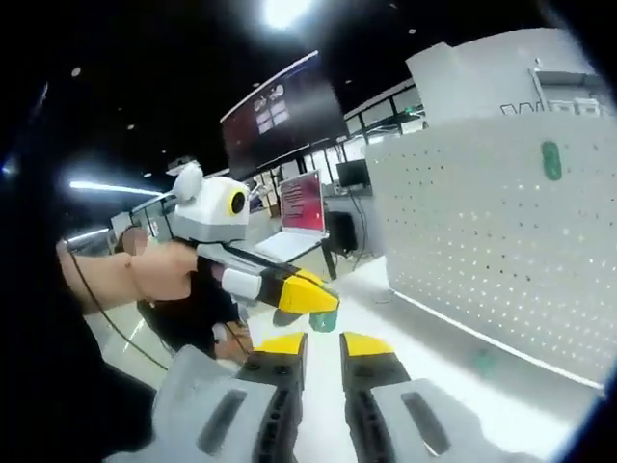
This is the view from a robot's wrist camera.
measured distance the big dark display at (284,116) to the laptop at (301,207): 37.9 cm
the laptop at (301,207) depth value: 84.2 cm
viewer distance to pixel (419,100): 273.1 cm
camera proximity the big dark display at (284,116) vs pixel (494,236): pixel (494,236)
pixel (319,165) camera depth: 568.1 cm
pixel (331,75) observed depth: 49.2 cm
3D distance between pixel (205,360) and pixel (311,348): 22.5 cm
